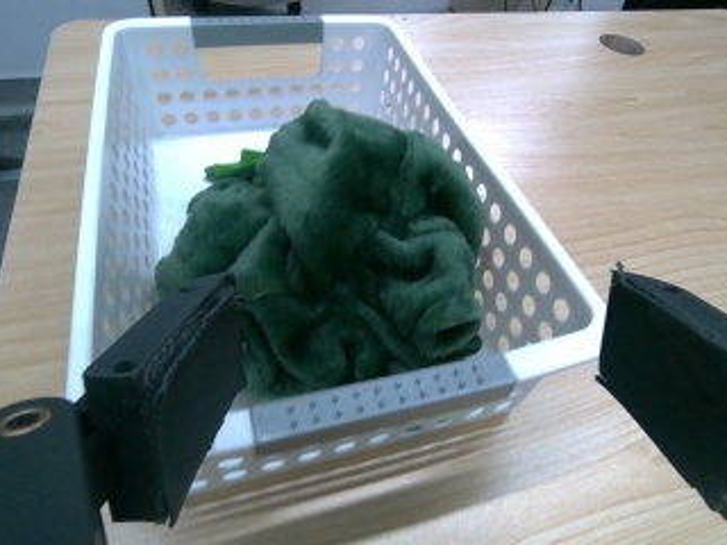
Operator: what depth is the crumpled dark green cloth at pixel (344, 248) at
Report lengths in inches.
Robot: 7 in
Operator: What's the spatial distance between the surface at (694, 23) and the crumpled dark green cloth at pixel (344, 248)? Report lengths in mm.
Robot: 638 mm
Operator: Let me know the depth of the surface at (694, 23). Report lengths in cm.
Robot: 58 cm
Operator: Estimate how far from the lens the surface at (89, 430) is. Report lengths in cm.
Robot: 6 cm
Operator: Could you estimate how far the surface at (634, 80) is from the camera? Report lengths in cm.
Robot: 47 cm
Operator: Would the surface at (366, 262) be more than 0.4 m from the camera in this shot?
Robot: Nope
